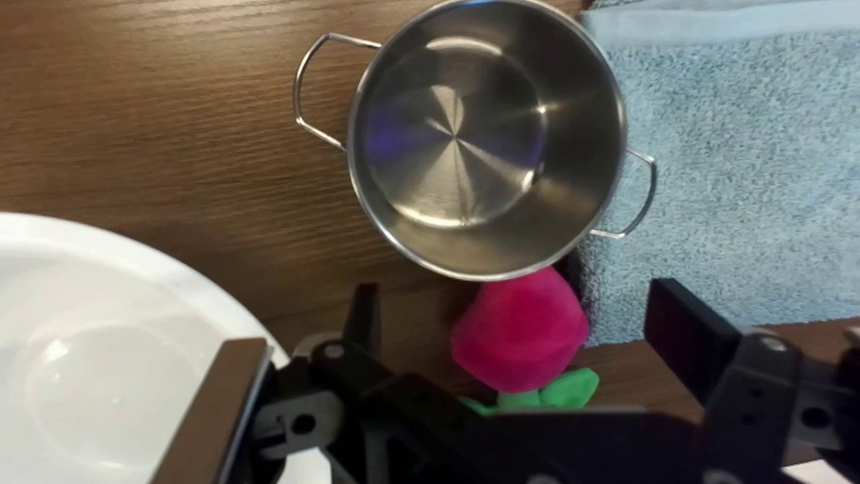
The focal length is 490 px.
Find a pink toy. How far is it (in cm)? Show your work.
Position in the image: (523, 329)
Edge pixels: (483, 383), (560, 276)
Size in the image = sqrt((560 - 483)^2 + (383 - 276)^2) = 132 px
True size ≈ 6.2 cm
Depth = focal length * true size / size in the image = 490 * 6.2 / 132 = 23.0 cm
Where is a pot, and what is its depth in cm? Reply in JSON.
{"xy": [470, 135], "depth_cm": 22.8}
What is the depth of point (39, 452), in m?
0.25
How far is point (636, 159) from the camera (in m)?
0.21
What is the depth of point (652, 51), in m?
0.20
